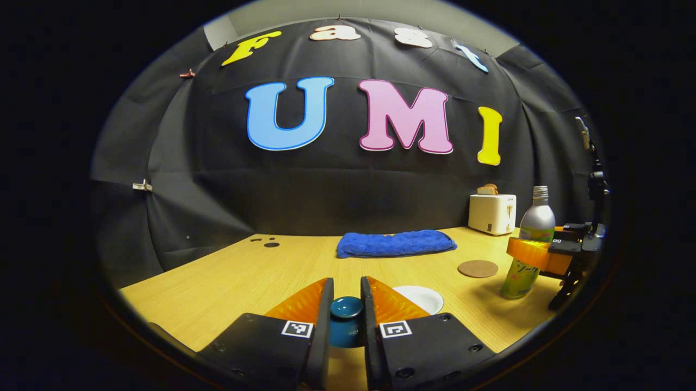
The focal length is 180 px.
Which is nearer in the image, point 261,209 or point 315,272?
point 315,272

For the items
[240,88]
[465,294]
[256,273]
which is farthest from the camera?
[240,88]

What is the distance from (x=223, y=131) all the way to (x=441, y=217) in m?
0.947

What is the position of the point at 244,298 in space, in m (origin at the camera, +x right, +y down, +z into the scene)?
(-0.167, 0.184, 0.204)

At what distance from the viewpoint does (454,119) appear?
0.528 metres

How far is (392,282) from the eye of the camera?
0.287 m

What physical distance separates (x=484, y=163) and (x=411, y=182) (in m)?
0.376

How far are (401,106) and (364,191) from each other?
379 mm

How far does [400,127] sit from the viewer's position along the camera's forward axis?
21.13 inches

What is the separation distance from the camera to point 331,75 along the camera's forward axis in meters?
0.494

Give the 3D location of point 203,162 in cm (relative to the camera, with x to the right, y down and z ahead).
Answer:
(-58.8, -17.5, 51.9)

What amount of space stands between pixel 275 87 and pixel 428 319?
2.476ft

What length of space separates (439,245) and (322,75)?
760mm

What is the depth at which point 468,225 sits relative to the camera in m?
0.629

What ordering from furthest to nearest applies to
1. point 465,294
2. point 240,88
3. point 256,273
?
point 240,88, point 256,273, point 465,294

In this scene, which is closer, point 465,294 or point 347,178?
point 465,294

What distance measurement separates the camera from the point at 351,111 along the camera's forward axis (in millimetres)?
529

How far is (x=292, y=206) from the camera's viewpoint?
1.965 ft

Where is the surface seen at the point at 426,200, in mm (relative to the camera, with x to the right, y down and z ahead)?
(302, 2, 607)

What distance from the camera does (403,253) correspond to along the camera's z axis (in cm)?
42.2

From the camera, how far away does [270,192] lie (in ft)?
1.913

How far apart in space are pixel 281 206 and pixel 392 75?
0.720 meters
